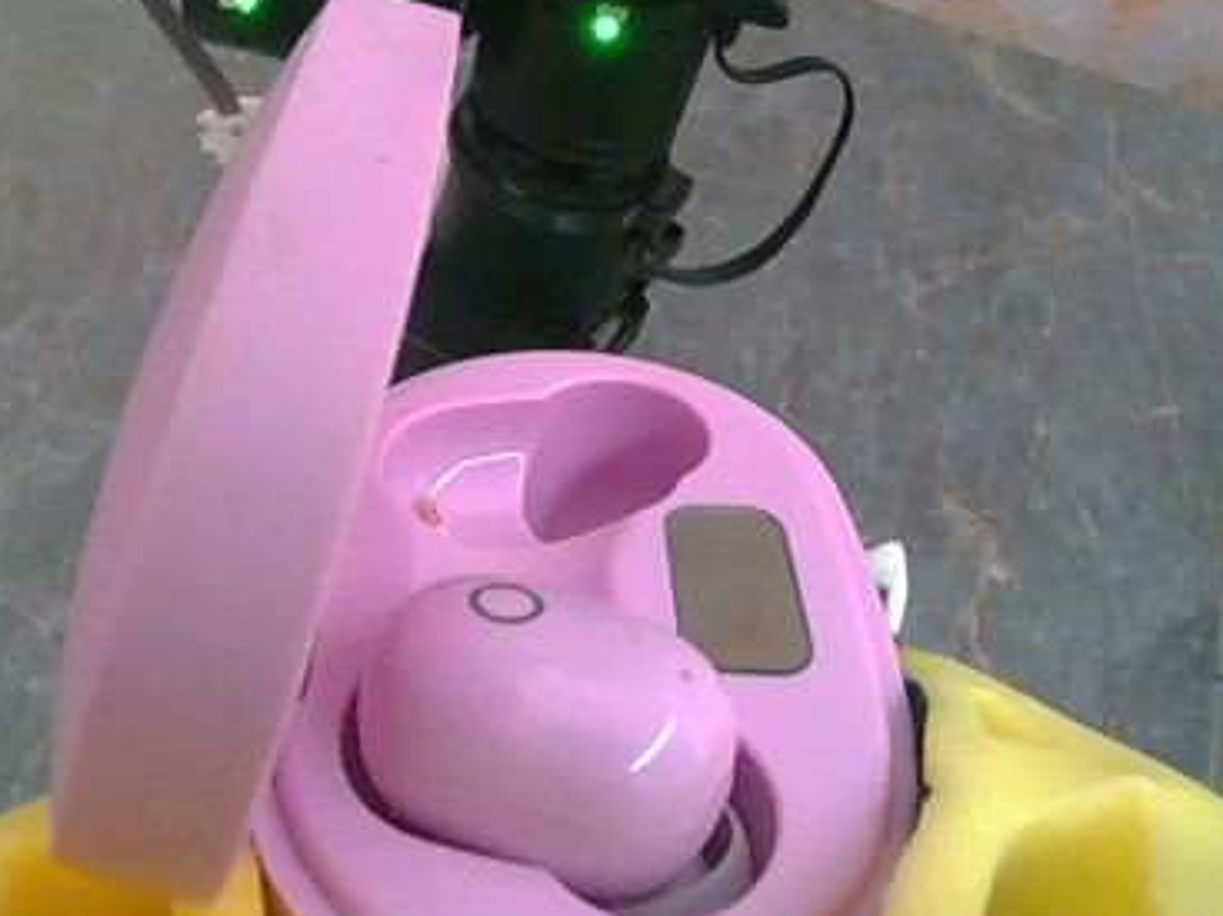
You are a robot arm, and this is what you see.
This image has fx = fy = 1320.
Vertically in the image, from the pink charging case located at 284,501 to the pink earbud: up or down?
Down

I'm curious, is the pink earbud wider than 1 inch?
Nope

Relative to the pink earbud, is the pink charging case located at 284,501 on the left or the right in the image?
Left

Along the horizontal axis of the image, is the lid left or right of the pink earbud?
Left

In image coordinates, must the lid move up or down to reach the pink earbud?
Down

